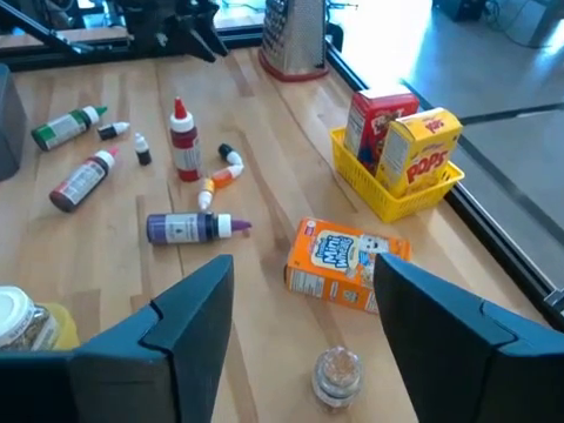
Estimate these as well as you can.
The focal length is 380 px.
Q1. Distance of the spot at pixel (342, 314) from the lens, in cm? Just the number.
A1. 40.1

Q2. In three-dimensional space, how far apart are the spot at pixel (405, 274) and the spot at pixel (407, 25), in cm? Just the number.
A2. 360.1

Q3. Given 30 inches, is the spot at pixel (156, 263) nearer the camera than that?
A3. Yes

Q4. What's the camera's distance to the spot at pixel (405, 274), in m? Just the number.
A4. 0.089

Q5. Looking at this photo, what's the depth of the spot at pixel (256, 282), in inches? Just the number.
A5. 16.7

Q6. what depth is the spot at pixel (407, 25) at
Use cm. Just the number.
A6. 316.7

